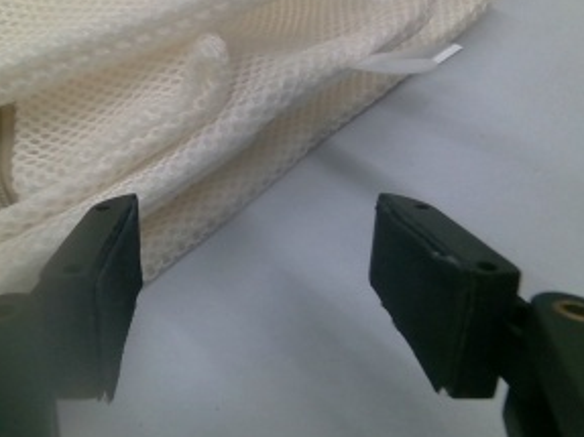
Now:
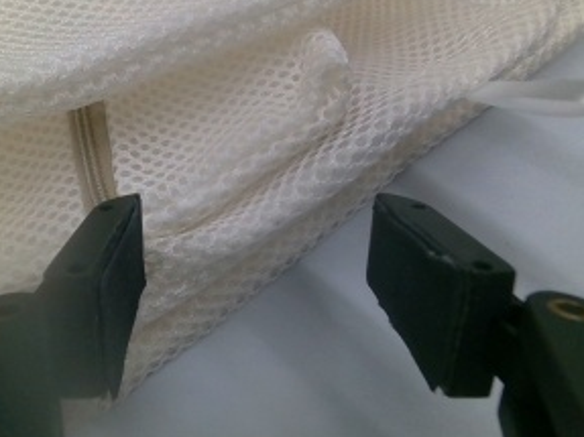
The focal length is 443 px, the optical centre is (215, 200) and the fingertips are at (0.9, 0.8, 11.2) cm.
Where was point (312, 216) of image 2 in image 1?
[225, 185]
